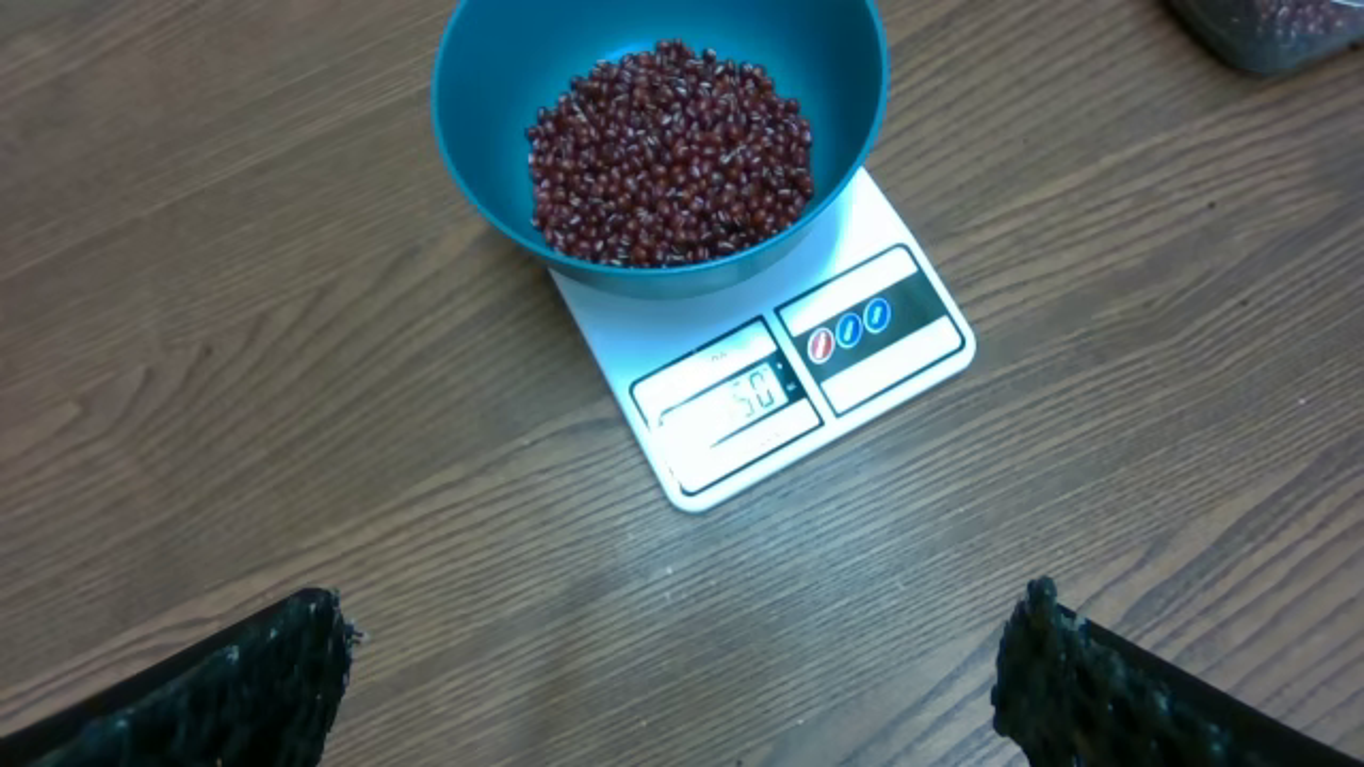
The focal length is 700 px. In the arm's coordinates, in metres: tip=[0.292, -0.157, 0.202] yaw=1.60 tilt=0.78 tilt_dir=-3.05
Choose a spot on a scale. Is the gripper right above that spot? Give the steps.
Scale: pixel (751, 369)
Spot straight below the gripper: (712, 618)
Gap right in the image ≈ 0.017 m
Gap up in the image ≈ 0.104 m
Image right, in the arm's axes = (cos(yaw), sin(yaw)) = (cos(1.60), sin(1.60)) = (-0.029, 1.000)
Image up, in the arm's axes = (-sin(yaw), cos(yaw)) = (-1.000, -0.029)
Move = gap right × image right + gap up × image up = 0.017 × (-0.029, 1.000) + 0.104 × (-1.000, -0.029) = (-0.104, 0.014) m
Target = tip + move = (0.292, -0.157) + (-0.104, 0.014) = (0.188, -0.143) m
Length of the move = √((-0.104)² + 0.014²) = 0.105 m
Lined up (within 0.02 m)? 0.105 ≥ 0.02, so no
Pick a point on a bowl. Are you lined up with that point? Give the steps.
Bowl: pixel (518, 43)
Spot straight below the gripper: (712, 618)
Gap right in the image ≈ -0.079 m
Gap up in the image ≈ 0.230 m
Image right, in the arm's axes = (cos(yaw), sin(yaw)) = (cos(1.60), sin(1.60)) = (-0.029, 1.000)
Image up, in the arm's axes = (-sin(yaw), cos(yaw)) = (-1.000, -0.029)
Move = gap right × image right + gap up × image up = -0.079 × (-0.029, 1.000) + 0.230 × (-1.000, -0.029) = (-0.228, -0.086) m
Target = tip + move = (0.292, -0.157) + (-0.228, -0.086) = (0.064, -0.243) m
Length of the move = √((-0.228)² + (-0.086)²) = 0.244 m
Lined up (within 0.02 m)? 0.244 ≥ 0.02, so no
